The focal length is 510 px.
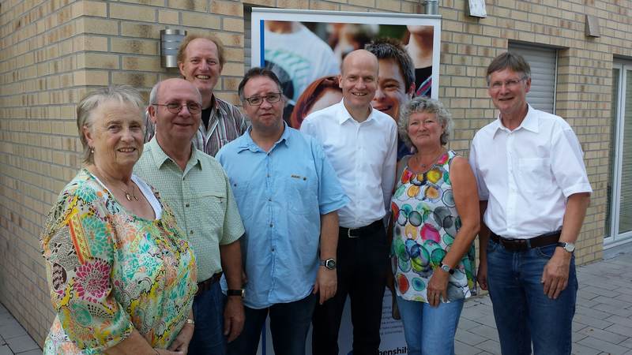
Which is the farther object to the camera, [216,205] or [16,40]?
[16,40]

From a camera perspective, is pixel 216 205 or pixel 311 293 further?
pixel 311 293

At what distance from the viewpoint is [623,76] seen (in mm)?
7273

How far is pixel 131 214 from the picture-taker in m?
1.73

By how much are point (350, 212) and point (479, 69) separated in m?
2.89

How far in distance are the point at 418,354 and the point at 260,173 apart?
4.50 ft

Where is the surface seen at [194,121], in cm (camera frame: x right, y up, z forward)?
(-53, 24, 223)

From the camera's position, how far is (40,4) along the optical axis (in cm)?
360

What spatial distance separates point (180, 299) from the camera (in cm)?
185

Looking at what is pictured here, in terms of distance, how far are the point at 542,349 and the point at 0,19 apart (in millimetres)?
4886

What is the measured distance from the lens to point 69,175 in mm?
3406

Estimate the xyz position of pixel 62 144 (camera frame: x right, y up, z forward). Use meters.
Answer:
(-1.71, 0.22, 3.47)

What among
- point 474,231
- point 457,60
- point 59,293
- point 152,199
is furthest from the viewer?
point 457,60

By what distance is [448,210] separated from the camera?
2.74m

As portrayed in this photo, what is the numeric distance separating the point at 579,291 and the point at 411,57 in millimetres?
3523

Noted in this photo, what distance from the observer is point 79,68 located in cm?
303

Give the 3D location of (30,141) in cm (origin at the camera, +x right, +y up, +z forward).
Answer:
(-227, 29, 410)

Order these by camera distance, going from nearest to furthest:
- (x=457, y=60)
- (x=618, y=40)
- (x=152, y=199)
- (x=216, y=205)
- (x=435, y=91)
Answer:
(x=152, y=199)
(x=216, y=205)
(x=435, y=91)
(x=457, y=60)
(x=618, y=40)

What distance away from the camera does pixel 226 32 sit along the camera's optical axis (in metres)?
3.46

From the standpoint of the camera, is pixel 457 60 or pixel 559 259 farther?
pixel 457 60

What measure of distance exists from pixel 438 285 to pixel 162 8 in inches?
91.3

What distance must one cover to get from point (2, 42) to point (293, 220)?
3542mm

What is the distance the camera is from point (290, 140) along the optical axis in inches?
105
